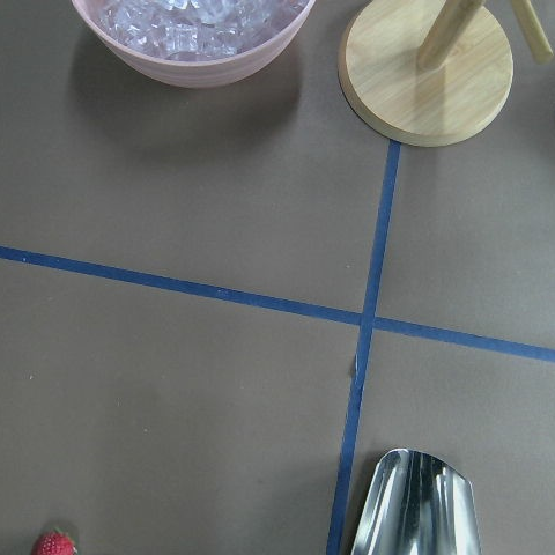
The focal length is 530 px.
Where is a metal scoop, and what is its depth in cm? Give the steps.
Location: (417, 511)
Edge pixels: (365, 501), (473, 501)
Size in the image = 473 - 365 = 108 px
Real size ≈ 8.0 cm
Depth = focal length * real size / size in the image = 530 * 8.0 / 108 = 39.3 cm
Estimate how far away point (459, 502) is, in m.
0.39
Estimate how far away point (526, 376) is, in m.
0.42
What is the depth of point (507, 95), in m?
0.46
